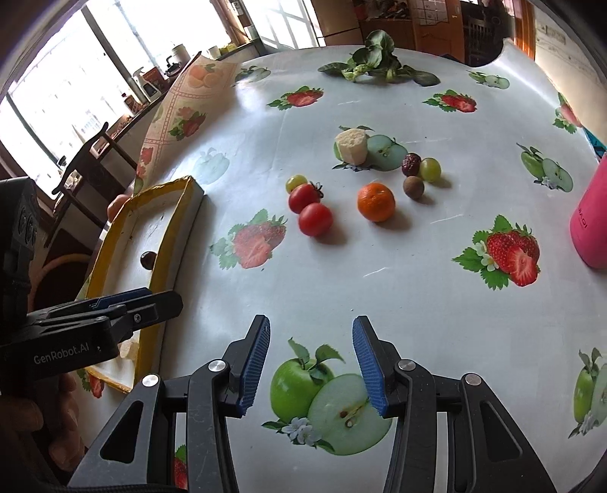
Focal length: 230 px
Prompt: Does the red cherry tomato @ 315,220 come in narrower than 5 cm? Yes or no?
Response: yes

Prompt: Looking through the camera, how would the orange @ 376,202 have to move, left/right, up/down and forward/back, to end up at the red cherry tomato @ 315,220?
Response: left: 5.1 cm, down: 1.3 cm and forward: 1.6 cm

